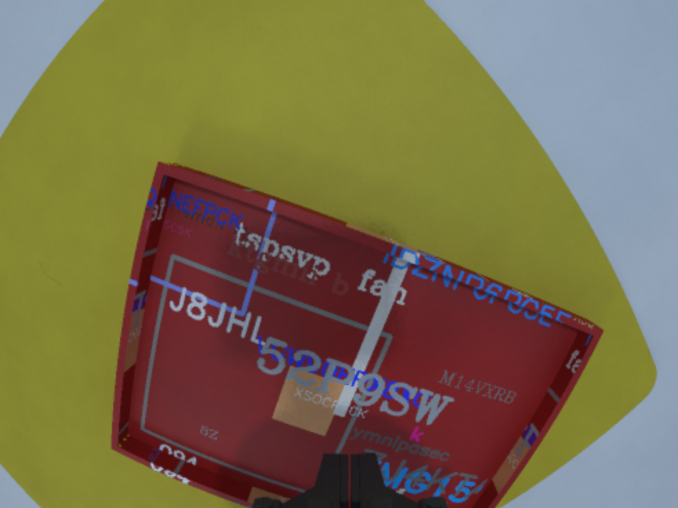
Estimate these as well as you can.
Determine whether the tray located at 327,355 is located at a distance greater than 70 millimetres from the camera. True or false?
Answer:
True
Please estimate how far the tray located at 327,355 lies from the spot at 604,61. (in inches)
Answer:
6.6 inches
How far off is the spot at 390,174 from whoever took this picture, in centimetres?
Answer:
14.0 centimetres
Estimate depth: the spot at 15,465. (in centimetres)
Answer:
17.9 centimetres
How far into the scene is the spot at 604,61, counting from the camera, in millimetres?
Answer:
128 millimetres
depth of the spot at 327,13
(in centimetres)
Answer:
13.0 centimetres
